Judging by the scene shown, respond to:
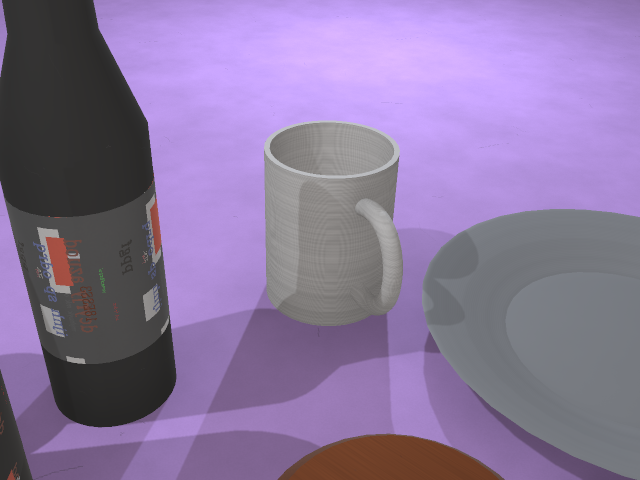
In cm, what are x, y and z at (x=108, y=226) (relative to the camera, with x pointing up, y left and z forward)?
(0.5, 8.3, 27.2)

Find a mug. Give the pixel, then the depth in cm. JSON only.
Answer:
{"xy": [331, 222], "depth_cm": 35.6}

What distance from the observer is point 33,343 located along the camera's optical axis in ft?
1.23

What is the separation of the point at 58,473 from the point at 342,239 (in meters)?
0.17

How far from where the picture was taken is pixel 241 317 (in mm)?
397

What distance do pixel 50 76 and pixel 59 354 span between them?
125 millimetres

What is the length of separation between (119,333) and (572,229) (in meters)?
0.30

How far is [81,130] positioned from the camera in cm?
25.2

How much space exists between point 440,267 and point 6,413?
0.25 meters

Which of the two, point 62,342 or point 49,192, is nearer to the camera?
point 49,192

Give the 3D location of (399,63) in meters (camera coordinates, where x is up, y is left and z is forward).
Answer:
(0.201, -0.091, 0.789)

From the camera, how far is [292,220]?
0.36 m

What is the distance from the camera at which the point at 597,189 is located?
21.36 inches

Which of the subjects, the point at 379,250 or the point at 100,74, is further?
the point at 379,250

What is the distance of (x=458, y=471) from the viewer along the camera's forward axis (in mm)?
160

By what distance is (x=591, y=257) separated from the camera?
0.45 metres

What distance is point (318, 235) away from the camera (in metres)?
0.36
